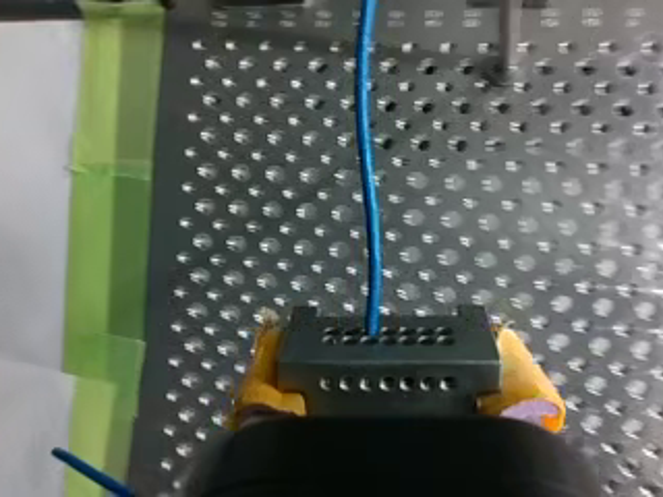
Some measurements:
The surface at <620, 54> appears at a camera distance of 30.6 centimeters.
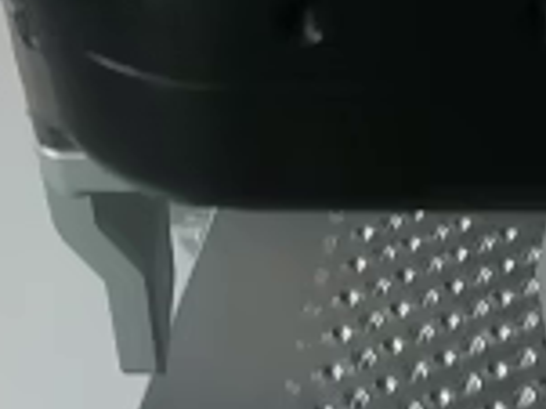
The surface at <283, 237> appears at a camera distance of 45.0 centimeters.
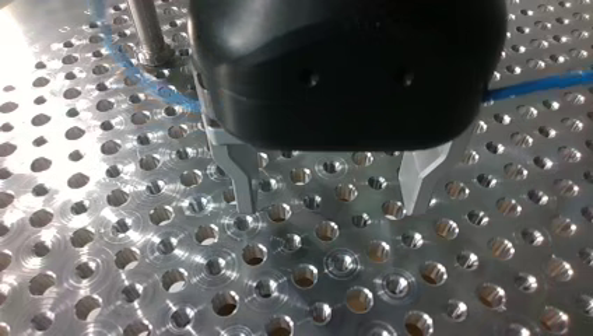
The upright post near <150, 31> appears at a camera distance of 20.5 centimeters.
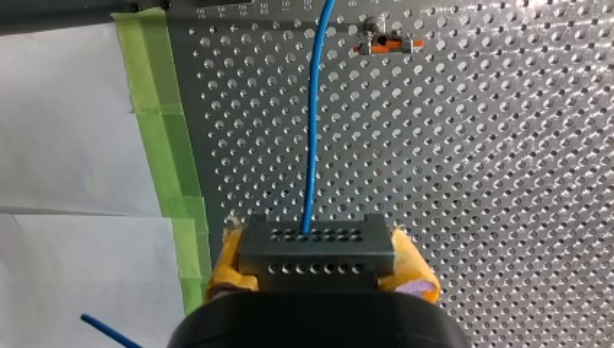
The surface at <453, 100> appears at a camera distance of 42.0 centimeters.
